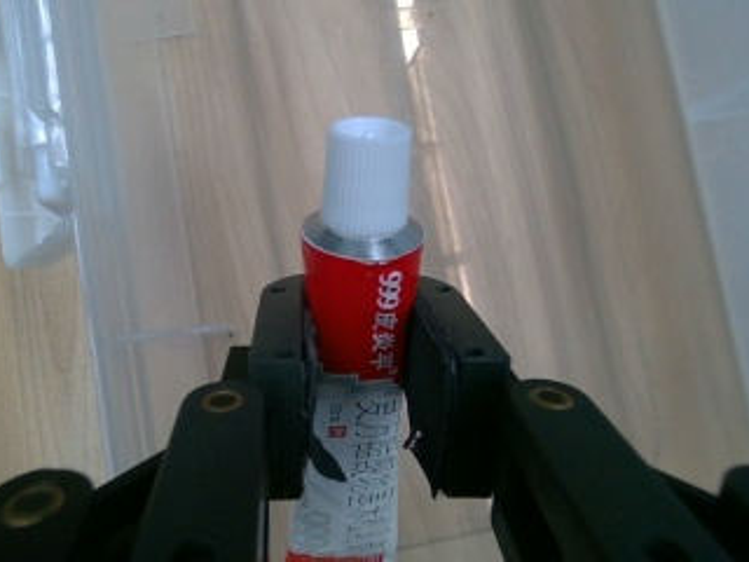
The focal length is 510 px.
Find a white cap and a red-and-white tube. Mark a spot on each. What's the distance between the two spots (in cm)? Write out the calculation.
White cap: pixel (370, 141), depth ≈ 8.0 cm
Red-and-white tube: pixel (363, 237), depth ≈ 8.6 cm
Difference in the image plane ≈ 1.5 cm
Depth difference = 8.6 - 8.0 = 0.6 cm
Total distance = √(difference in the image plane² + depth difference²) = √(1.5² + 0.6²) = 1.6 cm
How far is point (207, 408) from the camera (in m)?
0.069
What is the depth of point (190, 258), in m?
0.198
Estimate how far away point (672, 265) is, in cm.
21.1
